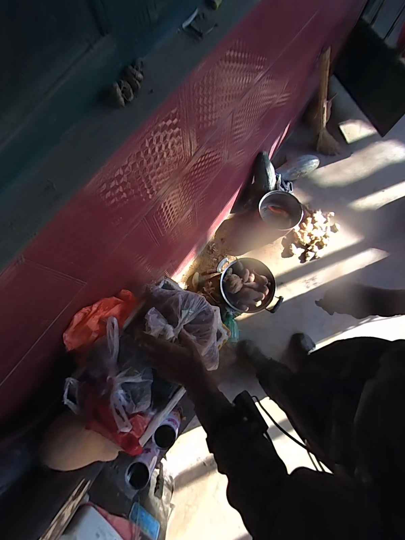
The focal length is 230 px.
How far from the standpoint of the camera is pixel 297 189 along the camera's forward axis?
1.481 meters

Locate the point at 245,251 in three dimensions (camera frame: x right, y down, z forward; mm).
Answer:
(268, -112, 1415)

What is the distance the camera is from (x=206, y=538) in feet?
3.352

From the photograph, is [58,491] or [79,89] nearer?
[79,89]

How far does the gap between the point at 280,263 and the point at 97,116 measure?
1.206 meters

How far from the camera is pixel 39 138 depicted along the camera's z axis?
314 mm

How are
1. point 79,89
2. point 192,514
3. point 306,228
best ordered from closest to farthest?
point 79,89, point 192,514, point 306,228

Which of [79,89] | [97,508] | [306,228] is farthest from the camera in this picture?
[306,228]

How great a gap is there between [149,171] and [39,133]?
8.02 inches

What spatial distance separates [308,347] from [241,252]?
644 mm

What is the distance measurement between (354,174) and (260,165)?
86.2cm

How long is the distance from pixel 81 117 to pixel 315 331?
1364mm

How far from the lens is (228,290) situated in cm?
113.2

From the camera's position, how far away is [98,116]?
36.0 centimetres

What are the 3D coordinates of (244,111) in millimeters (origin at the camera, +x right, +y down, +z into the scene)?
(145, -544, 779)

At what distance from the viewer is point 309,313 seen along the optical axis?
1.293 metres

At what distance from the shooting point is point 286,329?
1278 mm

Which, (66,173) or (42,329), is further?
(42,329)

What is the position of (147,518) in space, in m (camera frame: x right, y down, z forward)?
(-0.171, 0.773, 0.708)

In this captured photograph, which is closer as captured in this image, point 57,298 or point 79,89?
point 79,89

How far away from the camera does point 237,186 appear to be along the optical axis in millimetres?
1226

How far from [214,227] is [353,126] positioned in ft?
4.927

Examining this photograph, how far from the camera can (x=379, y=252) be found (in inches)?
55.74
